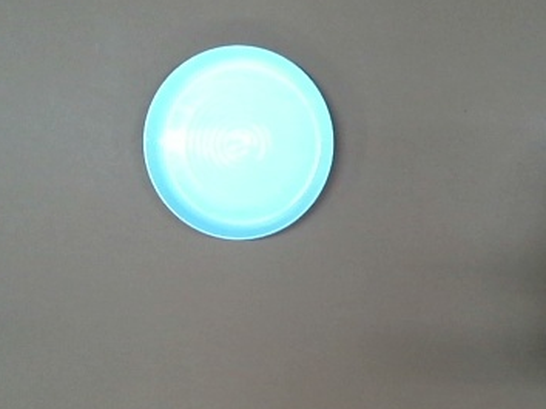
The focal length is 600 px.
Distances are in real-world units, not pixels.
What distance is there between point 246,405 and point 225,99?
12.27 inches

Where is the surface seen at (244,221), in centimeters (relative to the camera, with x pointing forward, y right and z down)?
(60.0, -2.8, 1.8)

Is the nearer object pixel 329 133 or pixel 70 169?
pixel 329 133

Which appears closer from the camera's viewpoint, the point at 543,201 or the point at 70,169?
the point at 543,201

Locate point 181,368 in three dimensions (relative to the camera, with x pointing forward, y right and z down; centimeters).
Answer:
(61.8, -9.6, 17.1)

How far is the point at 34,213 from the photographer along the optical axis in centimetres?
62.9

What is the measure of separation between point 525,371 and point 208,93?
42.2 cm

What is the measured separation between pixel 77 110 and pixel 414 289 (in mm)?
383

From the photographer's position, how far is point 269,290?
607 millimetres

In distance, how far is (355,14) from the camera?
59.1 cm

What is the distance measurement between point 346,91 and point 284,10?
0.099 meters

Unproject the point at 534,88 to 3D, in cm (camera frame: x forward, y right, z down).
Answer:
(57.6, 25.3, -11.2)

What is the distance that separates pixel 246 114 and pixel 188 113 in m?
0.056

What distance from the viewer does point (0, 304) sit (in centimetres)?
63.5

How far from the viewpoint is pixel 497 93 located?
1.900ft

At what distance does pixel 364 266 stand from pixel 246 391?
180 mm

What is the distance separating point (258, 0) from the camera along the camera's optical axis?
0.601 metres

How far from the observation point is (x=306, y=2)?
59.6cm

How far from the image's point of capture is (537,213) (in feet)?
1.896

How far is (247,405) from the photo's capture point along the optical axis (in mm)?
612
